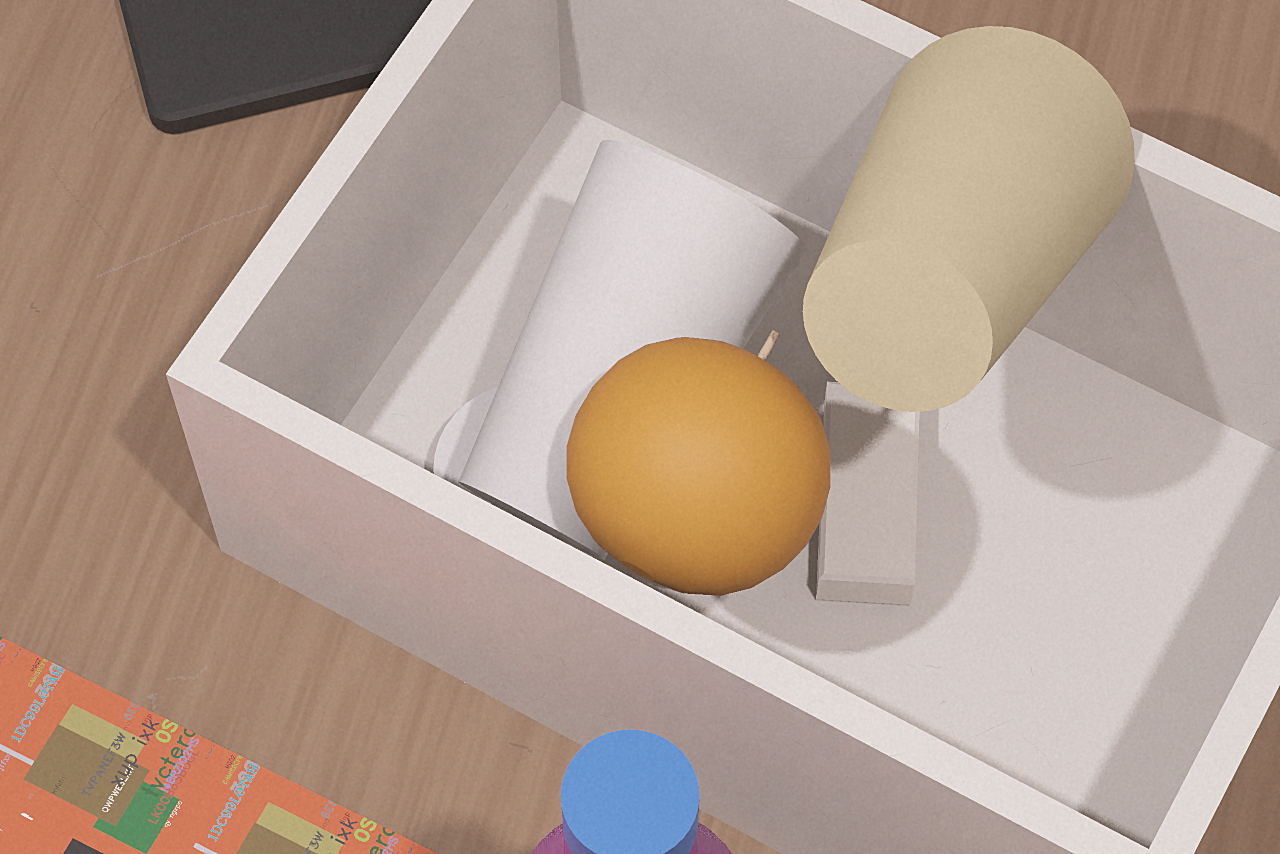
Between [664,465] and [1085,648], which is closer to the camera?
[664,465]

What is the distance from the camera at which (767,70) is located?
3.011 feet

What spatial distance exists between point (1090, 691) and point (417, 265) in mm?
244

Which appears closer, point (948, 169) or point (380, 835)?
point (948, 169)

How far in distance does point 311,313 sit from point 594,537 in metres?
0.117

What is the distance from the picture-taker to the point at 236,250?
3.217ft

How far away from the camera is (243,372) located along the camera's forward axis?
2.789 ft

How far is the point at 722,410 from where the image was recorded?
2.613 feet

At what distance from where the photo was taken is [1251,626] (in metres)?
0.921

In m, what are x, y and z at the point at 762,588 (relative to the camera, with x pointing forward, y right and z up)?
(0.926, 0.037, -0.049)

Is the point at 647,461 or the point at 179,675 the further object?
the point at 179,675

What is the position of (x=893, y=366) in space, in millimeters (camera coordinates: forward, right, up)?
(795, 66, 16)

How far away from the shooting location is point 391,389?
0.955 meters

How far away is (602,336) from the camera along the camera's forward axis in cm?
85.5

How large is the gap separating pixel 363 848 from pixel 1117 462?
10.34 inches

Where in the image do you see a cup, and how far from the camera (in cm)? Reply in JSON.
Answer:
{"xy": [615, 301], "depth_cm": 85.5}

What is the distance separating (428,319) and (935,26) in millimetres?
200

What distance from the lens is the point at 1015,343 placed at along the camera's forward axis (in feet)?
3.158
